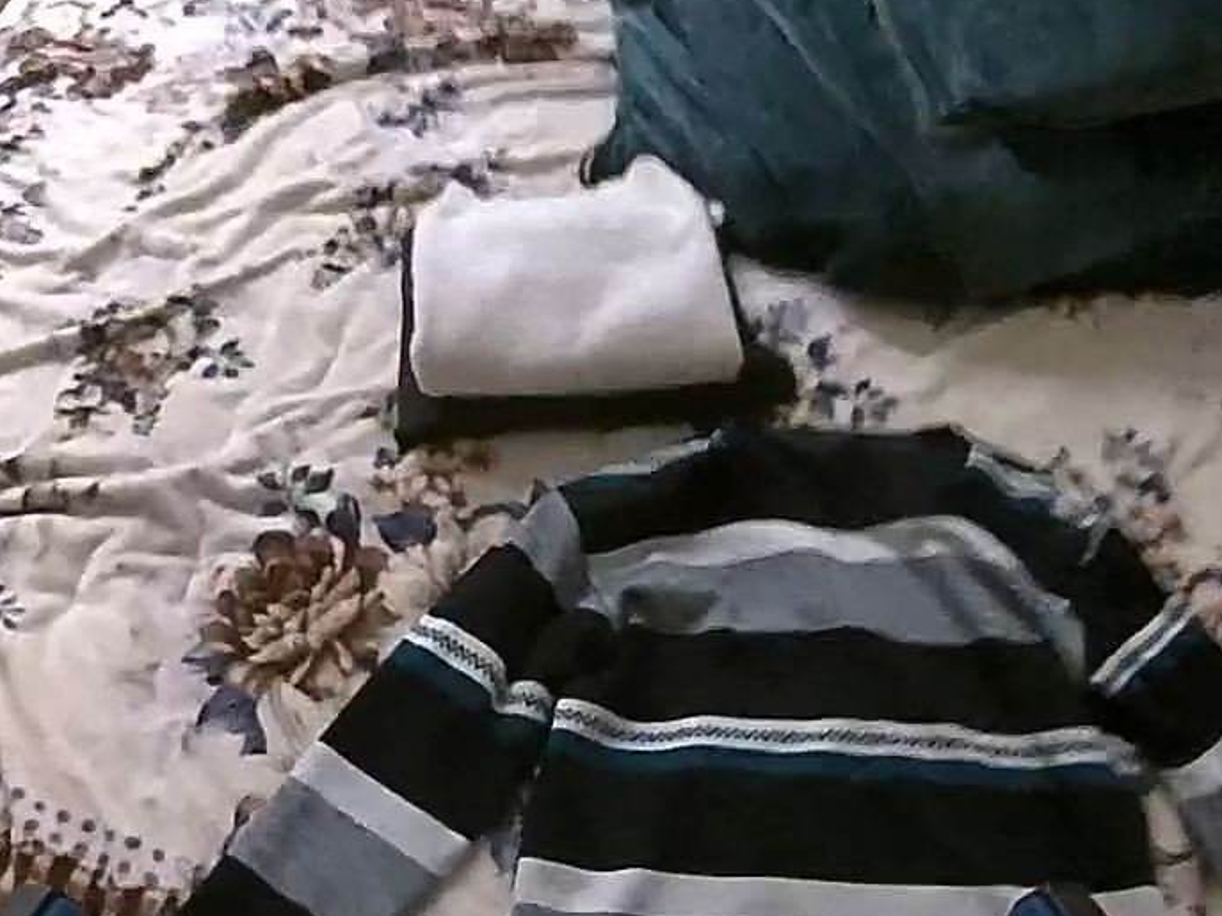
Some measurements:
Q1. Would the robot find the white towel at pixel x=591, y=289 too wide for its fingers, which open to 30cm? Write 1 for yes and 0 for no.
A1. 0

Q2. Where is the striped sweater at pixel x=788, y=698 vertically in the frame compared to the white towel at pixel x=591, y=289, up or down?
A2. down

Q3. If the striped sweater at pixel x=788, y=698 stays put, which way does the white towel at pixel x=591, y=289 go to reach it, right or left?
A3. right

